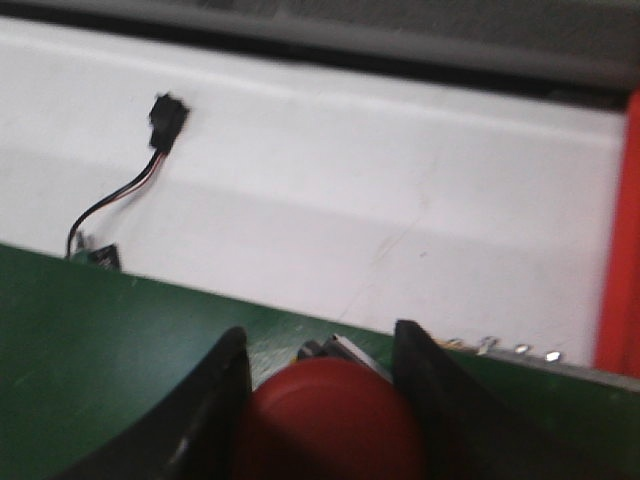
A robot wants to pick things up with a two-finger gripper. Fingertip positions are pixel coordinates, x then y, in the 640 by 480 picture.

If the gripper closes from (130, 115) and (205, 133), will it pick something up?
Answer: Yes

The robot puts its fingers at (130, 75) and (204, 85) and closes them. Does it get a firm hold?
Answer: No

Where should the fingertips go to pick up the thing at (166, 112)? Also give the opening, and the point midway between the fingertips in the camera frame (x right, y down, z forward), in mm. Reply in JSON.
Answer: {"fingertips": [[141, 119], [194, 129]], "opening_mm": 42, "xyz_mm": [-106, -74, 351]}

